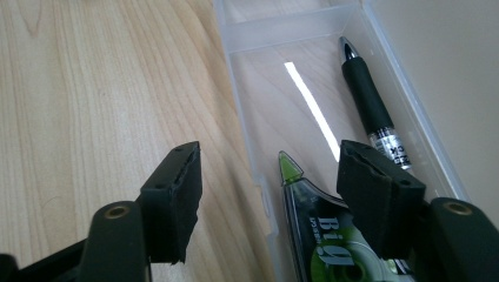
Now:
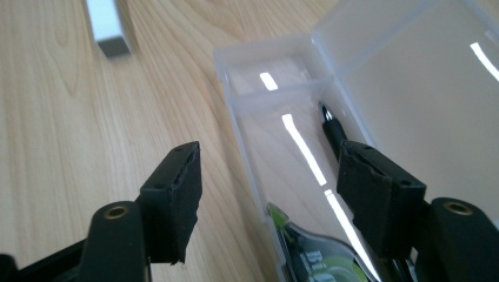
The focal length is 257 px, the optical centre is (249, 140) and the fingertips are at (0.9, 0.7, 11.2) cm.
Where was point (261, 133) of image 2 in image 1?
[262, 81]
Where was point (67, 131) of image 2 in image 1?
[25, 77]
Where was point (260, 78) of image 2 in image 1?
[264, 5]
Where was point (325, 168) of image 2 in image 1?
[338, 124]
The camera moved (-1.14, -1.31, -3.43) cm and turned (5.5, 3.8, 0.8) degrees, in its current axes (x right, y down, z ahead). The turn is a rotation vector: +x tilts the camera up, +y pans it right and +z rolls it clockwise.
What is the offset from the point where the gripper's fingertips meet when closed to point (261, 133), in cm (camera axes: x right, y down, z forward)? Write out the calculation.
Same point in image 1: (262, 81)
Lens distortion: small
Corrected for the turn = (262, 81) rotated by (-5.5, -3.8, -0.8) degrees = (244, 106)
Disparity in y = 106 - 133 = -27 px
Pixels from centre = 106 - 140 = -34 px
Depth = (focal length * move down - pixels from centre * move ahead) / disparity = (257 * (-1.31) - (-34) * (-3.43)) / (-27) = (-336.67 - 116.62) / (-27) = -453.29 / (-27) = 16.8 cm
Right of the camera = (x - centre x) * depth / focal length = (261 - 249) * 16.8 / 257 = 0.8 cm
Down from the camera = (y - centre y) * depth / focal length = (133 - 140) * 16.8 / 257 = -0.5 cm
From the fingertips = (right, down, depth) - fingertips = (0.8, -0.5, 16.8) - (0.9, 0.7, 11.2) = (-0.1, -1.2, 5.6) cm
Would closing now pinch that exact spot? no
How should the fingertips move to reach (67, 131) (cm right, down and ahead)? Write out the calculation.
Same point in image 1: (25, 77)
Lens distortion: small
Corrected for the turn = (25, 77) rotated by (-5.5, -3.8, -0.8) degrees = (-3, 103)
Disparity in x = -3 - 67 = -70 px
Pixels from centre = -3 - 249 = -252 px
Depth = (focal length * move right - pixels from centre * move ahead) / disparity = (257 * (-1.14) - (-252) * (-3.43)) / (-70) = (-292.98 - 864.36) / (-70) = -1157.34 / (-70) = 16.5 cm
Right of the camera = (x - centre x) * depth / focal length = (67 - 249) * 16.5 / 257 = -11.7 cm
Down from the camera = (y - centre y) * depth / focal length = (131 - 140) * 16.5 / 257 = -0.6 cm
From the fingertips = (right, down, depth) - fingertips = (-11.7, -0.6, 16.5) - (0.9, 0.7, 11.2) = (-12.6, -1.3, 5.3) cm
Would closing now pinch that exact spot? no
